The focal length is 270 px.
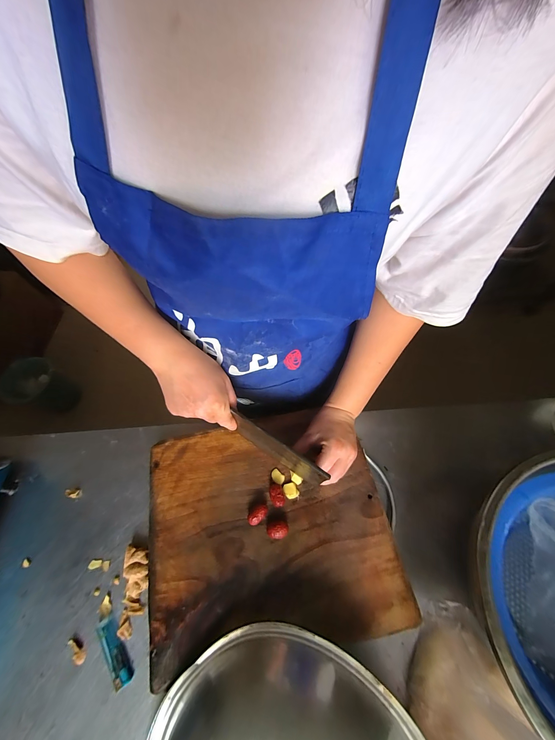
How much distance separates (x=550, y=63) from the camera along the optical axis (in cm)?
13.6

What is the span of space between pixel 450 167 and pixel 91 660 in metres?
0.663

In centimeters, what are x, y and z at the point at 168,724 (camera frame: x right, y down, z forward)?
(-13.3, 43.0, 32.5)

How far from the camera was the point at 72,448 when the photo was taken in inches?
19.33

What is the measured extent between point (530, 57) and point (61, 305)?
80.17 inches

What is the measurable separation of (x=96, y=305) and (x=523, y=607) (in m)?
0.676

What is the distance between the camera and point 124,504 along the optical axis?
0.443m

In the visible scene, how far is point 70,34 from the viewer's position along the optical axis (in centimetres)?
13.0

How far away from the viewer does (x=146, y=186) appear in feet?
0.571

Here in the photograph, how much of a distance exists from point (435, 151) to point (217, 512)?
470 millimetres

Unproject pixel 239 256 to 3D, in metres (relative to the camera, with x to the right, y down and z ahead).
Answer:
(-0.026, -0.077, 0.182)

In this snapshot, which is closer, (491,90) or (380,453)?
(491,90)

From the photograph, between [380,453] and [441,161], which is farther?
[380,453]

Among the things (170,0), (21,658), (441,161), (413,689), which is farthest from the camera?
(21,658)

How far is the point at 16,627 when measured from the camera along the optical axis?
0.385 meters

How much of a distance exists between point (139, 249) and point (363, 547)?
0.453 m

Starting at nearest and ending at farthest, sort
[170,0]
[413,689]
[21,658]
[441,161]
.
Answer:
[170,0], [441,161], [413,689], [21,658]

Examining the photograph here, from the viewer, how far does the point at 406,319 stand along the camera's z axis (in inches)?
14.19

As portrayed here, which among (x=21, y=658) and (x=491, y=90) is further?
(x=21, y=658)

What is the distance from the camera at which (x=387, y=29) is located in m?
0.121

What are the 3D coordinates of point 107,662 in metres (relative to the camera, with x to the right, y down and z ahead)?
(-0.226, 0.390, 0.358)

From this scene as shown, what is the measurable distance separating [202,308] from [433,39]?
0.213 meters

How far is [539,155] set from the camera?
17.5cm
